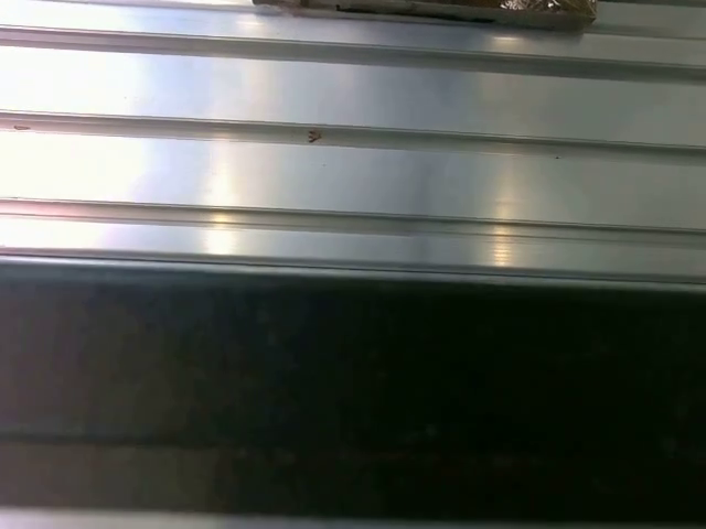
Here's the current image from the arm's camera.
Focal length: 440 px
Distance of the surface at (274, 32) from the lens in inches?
7.9 inches
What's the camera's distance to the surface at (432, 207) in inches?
8.0 inches
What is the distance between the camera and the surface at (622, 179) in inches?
8.1 inches
